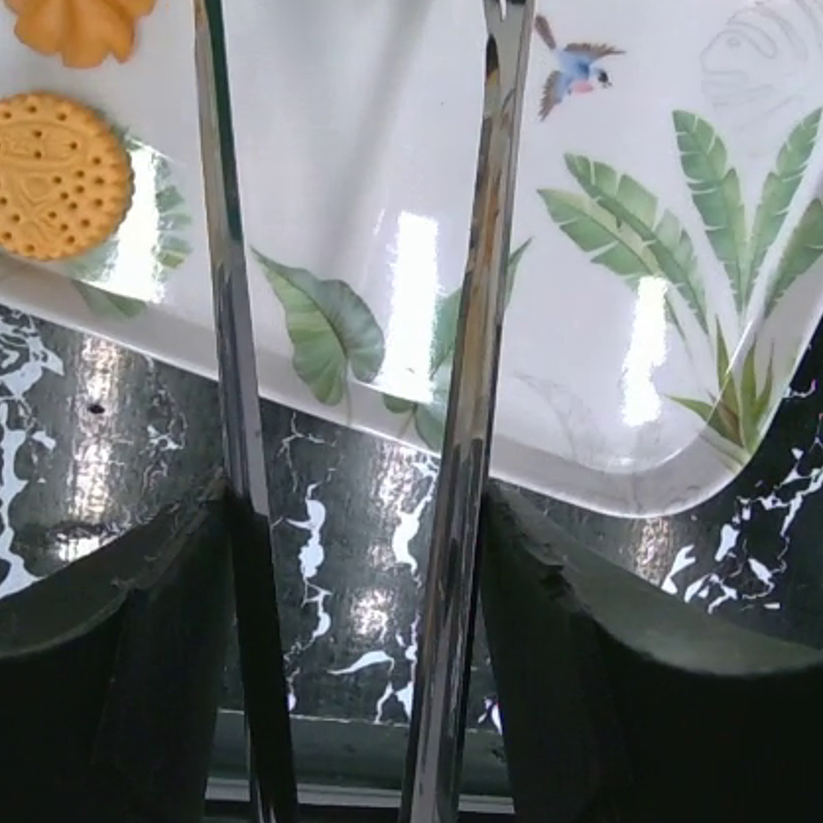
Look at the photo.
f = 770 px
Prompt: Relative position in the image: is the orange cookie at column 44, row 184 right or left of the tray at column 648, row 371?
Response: left

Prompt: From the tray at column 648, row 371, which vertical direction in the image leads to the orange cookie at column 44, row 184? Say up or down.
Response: up

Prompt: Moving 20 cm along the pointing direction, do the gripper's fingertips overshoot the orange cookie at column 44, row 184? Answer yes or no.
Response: yes

